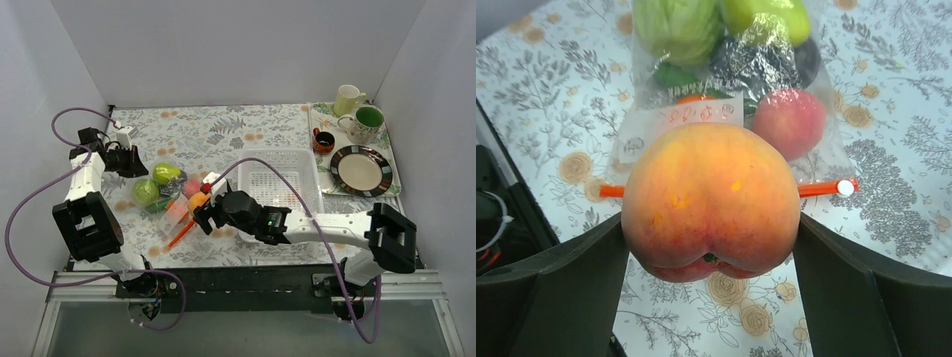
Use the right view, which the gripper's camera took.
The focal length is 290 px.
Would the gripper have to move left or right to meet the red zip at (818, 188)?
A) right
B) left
A
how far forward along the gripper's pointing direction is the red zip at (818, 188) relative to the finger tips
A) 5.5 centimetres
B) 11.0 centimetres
B
